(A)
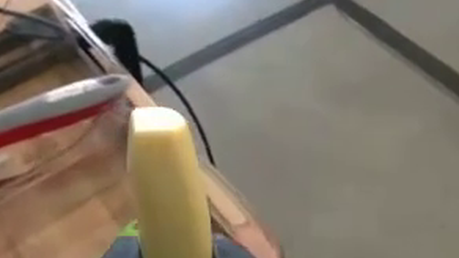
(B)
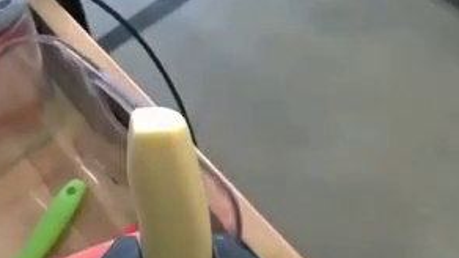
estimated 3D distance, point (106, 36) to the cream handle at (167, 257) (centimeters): 152
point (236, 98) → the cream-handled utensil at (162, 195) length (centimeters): 131
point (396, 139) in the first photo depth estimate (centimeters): 155
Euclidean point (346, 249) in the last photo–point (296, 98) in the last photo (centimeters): 42
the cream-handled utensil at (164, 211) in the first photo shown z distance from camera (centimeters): 9
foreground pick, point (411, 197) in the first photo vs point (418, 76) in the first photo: point (411, 197) in the first photo
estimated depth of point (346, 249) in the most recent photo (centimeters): 116
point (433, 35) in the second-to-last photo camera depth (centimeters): 184
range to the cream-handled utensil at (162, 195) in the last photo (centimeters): 9
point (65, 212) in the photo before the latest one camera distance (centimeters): 42
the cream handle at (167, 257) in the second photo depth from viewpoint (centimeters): 9
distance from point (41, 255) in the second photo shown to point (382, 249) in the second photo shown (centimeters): 99
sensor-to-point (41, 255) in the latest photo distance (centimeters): 29
